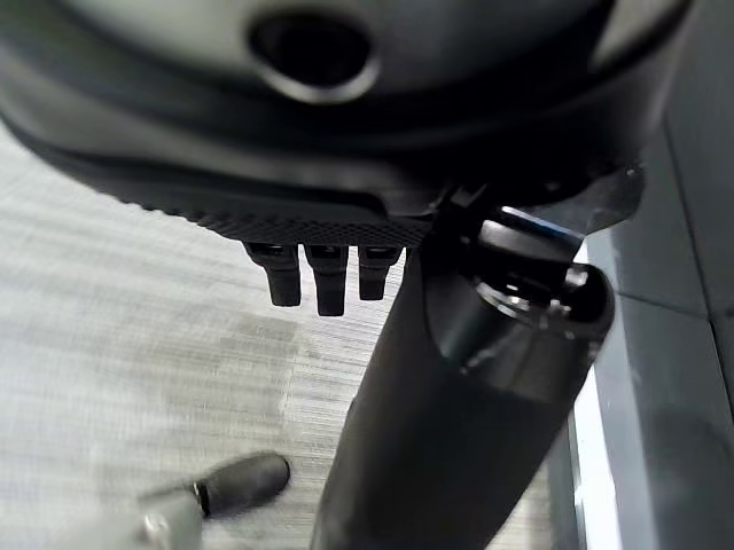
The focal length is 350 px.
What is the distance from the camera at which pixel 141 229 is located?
22.48 inches

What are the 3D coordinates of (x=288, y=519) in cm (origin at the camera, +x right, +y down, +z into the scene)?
(-14.1, 34.5, 52.0)

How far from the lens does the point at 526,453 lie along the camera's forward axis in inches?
2.57

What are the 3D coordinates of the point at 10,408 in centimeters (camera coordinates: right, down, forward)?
(-50.2, 16.2, 46.1)

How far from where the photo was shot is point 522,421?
62 mm

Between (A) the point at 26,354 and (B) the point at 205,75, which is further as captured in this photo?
(A) the point at 26,354

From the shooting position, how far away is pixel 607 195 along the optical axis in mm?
61

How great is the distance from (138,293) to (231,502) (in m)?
0.342

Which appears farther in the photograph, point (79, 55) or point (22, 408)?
point (22, 408)

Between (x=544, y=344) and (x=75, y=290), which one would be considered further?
(x=75, y=290)

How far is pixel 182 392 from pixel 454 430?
56.9cm

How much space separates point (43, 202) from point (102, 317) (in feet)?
0.701

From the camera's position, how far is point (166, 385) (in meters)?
0.520

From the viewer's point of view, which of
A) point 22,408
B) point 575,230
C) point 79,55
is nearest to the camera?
point 79,55

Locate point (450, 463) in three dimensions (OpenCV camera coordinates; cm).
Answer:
(1.3, 3.5, 6.9)

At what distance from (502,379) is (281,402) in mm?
556

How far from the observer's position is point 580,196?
62mm

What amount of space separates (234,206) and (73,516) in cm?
62.5

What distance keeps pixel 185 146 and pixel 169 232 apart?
622 mm

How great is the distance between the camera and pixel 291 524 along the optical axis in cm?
52.0

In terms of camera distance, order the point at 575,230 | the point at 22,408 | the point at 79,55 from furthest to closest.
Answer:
the point at 22,408
the point at 575,230
the point at 79,55

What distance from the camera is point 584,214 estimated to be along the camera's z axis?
0.063 m

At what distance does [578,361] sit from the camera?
2.35 inches
